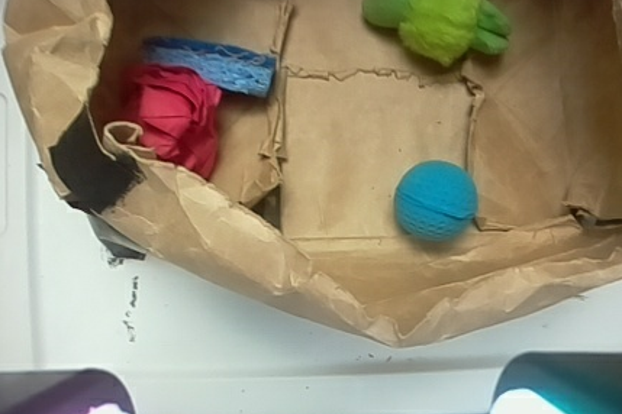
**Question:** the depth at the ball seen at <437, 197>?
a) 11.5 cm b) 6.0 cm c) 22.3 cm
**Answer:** c)

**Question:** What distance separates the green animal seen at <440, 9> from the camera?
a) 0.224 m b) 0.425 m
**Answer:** a)

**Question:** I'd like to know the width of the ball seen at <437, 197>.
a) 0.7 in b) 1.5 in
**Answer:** b)

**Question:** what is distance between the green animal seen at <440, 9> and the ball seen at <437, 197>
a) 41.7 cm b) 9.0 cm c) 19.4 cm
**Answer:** b)

